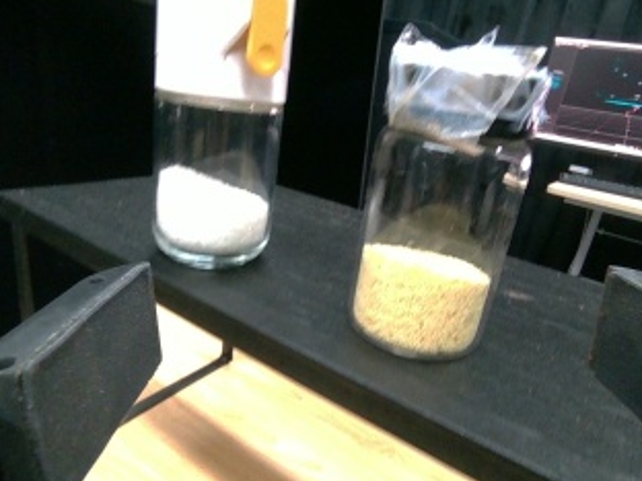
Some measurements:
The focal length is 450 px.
Suppose the left side of the image were blacked out. Would the jar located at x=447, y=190 be hidden?
no
Suppose the right side of the image were blacked out. Would the jar be hidden?
yes
